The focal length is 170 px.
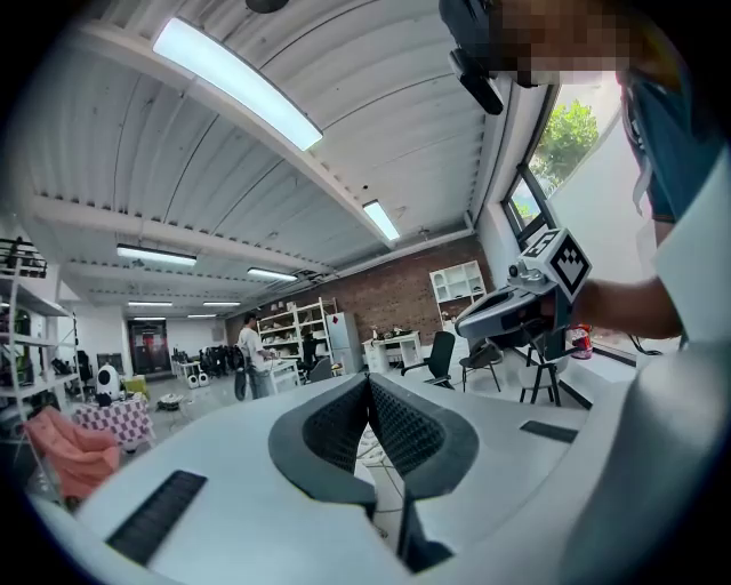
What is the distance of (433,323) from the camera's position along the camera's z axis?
23.724ft

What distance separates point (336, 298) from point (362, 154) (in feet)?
22.865

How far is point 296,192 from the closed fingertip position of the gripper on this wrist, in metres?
4.469

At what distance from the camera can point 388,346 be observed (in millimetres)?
7713

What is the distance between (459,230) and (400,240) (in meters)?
2.723

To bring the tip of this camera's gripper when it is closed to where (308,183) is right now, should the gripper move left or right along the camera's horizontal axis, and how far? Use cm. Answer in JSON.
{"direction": "left", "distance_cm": 136.8}

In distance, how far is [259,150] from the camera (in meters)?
2.174

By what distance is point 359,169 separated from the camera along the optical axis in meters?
3.346

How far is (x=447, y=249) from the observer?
7.157 meters

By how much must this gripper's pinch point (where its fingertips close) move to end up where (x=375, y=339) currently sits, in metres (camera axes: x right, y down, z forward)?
(0.206, 2.069, 7.238)

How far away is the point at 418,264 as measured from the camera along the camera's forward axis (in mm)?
7583

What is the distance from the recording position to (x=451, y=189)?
456.8 centimetres

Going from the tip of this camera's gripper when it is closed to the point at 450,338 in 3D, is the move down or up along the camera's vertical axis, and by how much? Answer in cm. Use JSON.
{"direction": "down", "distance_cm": 79.7}

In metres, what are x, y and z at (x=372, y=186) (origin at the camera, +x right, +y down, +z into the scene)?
(0.066, -2.674, 3.996)

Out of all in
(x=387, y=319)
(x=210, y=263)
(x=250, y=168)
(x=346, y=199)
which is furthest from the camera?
(x=387, y=319)

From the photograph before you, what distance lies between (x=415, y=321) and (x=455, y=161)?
20.190ft

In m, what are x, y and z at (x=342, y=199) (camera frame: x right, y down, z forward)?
(-0.645, -2.107, 3.632)

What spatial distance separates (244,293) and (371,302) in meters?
8.302

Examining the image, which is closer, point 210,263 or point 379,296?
point 210,263

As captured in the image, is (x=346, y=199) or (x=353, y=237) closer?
(x=346, y=199)

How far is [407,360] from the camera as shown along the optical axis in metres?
6.707

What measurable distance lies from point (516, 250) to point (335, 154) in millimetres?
5742

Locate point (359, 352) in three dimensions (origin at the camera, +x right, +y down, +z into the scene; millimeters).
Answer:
(-535, 2955, 8029)

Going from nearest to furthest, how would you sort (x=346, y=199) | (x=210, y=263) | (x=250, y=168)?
1. (x=250, y=168)
2. (x=346, y=199)
3. (x=210, y=263)

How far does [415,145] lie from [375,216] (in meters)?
1.893

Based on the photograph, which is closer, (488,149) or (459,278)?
(488,149)

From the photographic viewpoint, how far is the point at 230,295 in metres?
9.380
